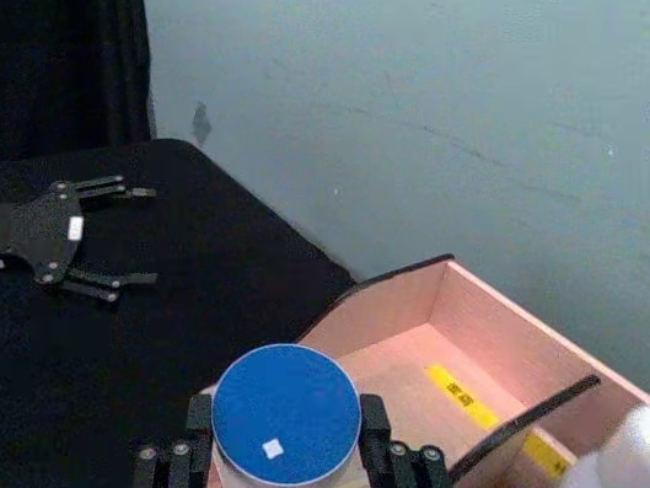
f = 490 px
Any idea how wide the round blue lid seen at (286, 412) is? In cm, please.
Around 4.6 cm across.
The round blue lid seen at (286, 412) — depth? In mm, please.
Somewhere near 149 mm.
